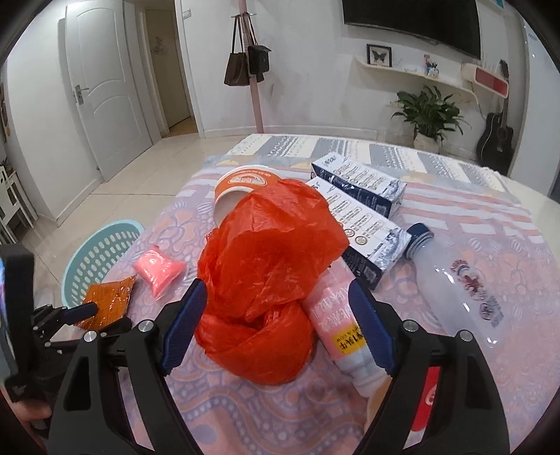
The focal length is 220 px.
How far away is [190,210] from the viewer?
306mm

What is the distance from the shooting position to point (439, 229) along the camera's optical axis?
23.9 cm

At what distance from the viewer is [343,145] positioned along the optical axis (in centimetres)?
45.1

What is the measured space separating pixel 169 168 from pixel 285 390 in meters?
1.67

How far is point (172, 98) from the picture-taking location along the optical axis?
246.2cm

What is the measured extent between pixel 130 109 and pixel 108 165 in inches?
25.89

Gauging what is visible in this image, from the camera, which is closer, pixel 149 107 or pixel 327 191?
pixel 327 191

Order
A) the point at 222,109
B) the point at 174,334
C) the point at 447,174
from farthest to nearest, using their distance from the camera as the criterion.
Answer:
the point at 222,109 > the point at 447,174 > the point at 174,334

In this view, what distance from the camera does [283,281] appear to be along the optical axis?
4.80 inches

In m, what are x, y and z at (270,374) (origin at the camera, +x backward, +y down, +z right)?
(-0.126, 0.103, -0.007)

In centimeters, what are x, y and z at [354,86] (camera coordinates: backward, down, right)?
(-125.8, -102.1, 54.3)

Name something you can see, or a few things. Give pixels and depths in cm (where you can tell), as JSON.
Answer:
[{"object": "red-white cup", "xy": [425, 396]}, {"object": "crumpled red plastic bag", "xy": [266, 277], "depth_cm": 11.9}, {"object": "clear bottle", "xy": [462, 280]}, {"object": "pink bottle", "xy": [345, 333], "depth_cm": 12.5}, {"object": "packet", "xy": [109, 296], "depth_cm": 18.1}]

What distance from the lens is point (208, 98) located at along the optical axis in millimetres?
1570

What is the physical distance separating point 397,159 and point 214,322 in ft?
1.49

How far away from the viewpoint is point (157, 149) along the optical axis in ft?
6.18

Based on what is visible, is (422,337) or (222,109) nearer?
(422,337)

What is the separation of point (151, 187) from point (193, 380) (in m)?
1.43

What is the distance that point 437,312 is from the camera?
152mm
